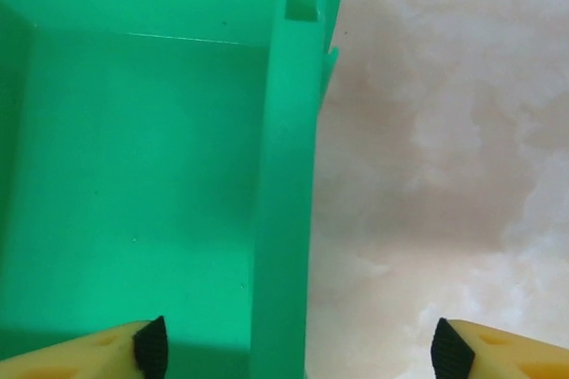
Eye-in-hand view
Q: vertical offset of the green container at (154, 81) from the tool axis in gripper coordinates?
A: 4.6 cm up
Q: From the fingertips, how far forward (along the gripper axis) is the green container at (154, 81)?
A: 8.5 cm
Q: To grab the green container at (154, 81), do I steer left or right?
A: left
